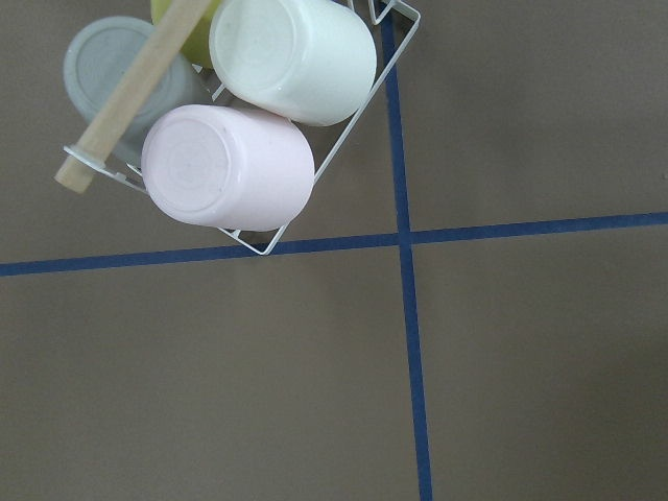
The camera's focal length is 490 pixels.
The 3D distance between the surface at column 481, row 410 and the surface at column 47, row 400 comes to thirty-five centimetres.
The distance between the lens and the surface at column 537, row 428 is thirty-seven centimetres.
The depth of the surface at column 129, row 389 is thirty-nine centimetres.
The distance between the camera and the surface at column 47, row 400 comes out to thirty-nine centimetres.
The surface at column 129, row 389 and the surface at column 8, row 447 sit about eleven centimetres from each other.
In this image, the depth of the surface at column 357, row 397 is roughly thirty-eight centimetres.
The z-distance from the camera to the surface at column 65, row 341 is thirty-nine centimetres.
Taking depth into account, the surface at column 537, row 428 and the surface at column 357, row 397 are fourteen centimetres apart.
